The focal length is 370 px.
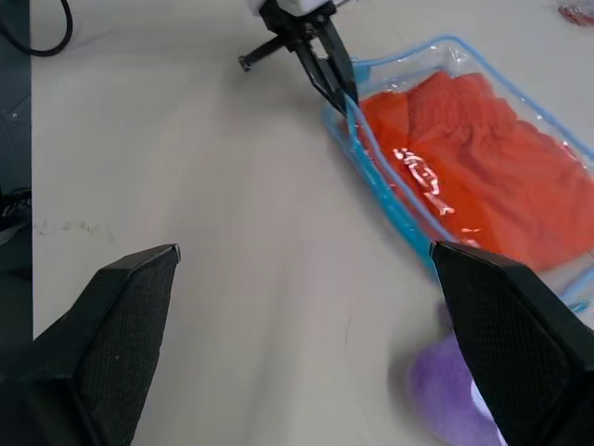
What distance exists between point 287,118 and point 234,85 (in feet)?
0.216

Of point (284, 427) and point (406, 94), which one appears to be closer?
point (284, 427)

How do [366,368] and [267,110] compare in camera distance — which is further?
[267,110]

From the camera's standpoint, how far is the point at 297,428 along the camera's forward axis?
20.8 cm

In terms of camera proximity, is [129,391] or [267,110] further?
[267,110]

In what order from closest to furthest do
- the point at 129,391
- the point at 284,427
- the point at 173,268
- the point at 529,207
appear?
1. the point at 129,391
2. the point at 173,268
3. the point at 284,427
4. the point at 529,207

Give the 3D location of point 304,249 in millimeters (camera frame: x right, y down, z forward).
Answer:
(9, 19, 272)

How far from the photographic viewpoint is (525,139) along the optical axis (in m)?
0.315

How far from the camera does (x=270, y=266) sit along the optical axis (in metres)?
0.263

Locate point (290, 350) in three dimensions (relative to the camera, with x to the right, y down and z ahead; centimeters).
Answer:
(-0.1, 8.1, 23.2)

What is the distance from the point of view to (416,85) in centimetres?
36.1

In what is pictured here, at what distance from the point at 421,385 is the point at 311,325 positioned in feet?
0.244

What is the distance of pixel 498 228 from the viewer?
0.268 metres

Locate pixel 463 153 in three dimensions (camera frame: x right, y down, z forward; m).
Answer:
(0.142, -0.058, 0.302)

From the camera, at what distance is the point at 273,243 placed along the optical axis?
27.3 centimetres

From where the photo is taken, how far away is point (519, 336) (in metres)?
0.066

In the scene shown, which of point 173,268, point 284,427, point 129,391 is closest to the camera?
point 129,391

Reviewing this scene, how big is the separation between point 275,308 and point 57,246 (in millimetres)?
162

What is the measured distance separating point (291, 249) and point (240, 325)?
0.067 m

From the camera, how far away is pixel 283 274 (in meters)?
0.261

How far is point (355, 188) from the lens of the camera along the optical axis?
302 mm

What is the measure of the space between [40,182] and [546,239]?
39.2cm

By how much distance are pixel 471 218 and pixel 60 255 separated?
0.974ft
